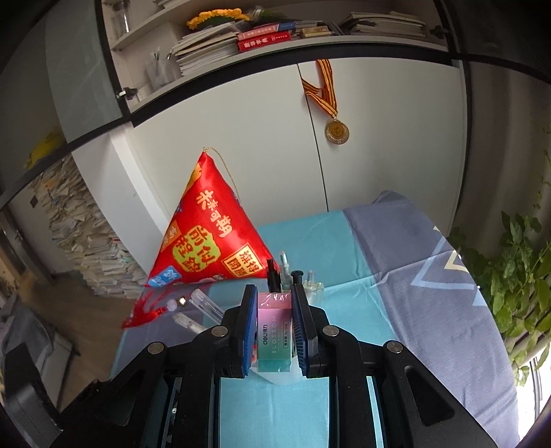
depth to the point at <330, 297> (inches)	10.5
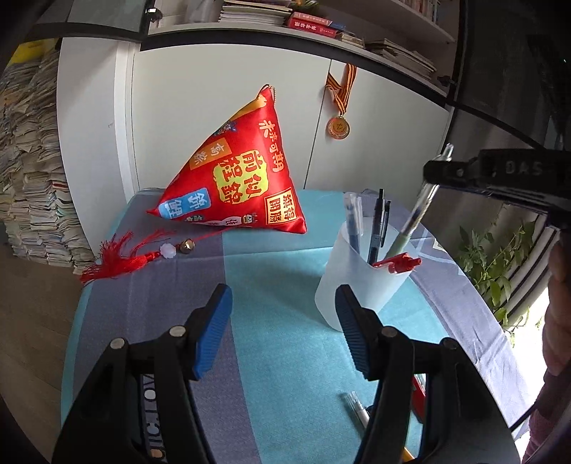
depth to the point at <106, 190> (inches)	18.1
